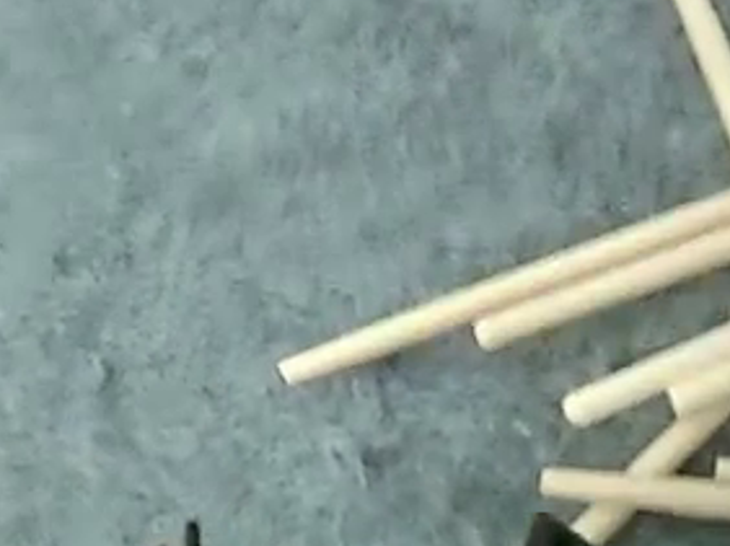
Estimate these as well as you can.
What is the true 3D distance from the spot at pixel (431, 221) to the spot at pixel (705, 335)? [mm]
58
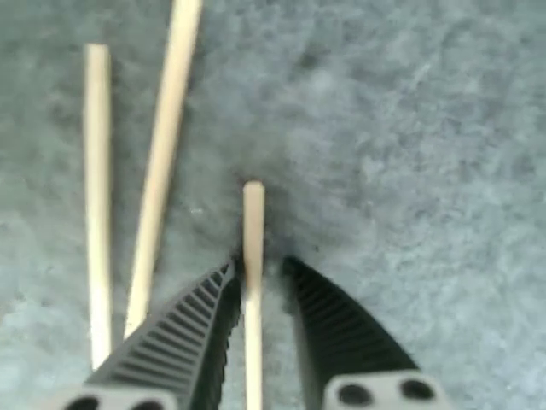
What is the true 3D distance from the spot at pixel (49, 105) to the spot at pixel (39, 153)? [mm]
14
